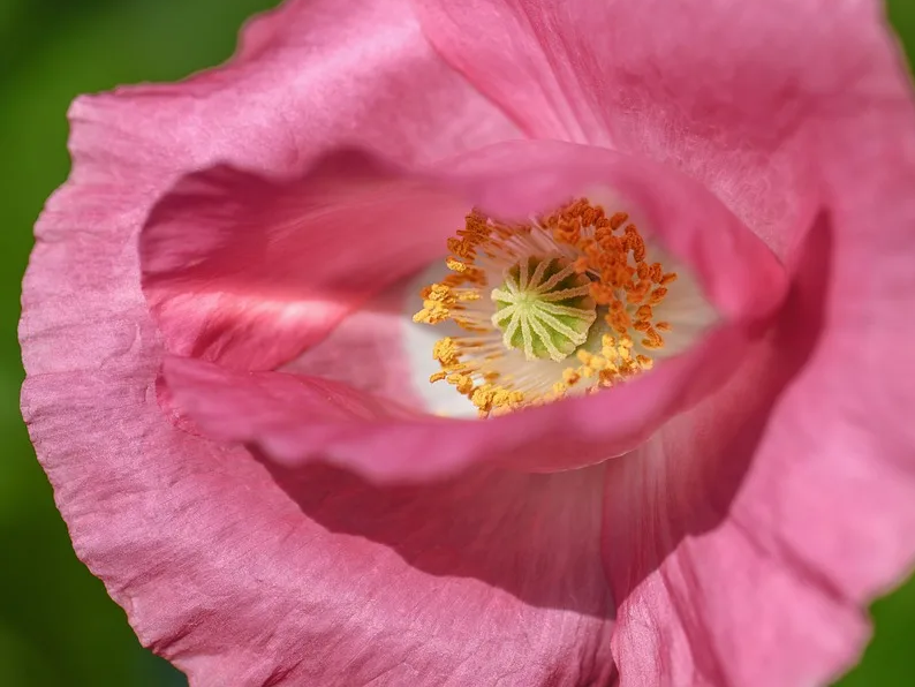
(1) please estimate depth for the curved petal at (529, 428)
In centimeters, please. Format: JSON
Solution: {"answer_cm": 13.8}
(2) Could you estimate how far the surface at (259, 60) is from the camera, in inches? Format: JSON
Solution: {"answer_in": 6.8}
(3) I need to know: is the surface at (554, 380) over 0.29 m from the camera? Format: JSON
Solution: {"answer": false}
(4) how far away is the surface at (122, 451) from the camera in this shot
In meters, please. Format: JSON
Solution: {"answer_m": 0.161}
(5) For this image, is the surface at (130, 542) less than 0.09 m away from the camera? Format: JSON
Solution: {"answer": false}
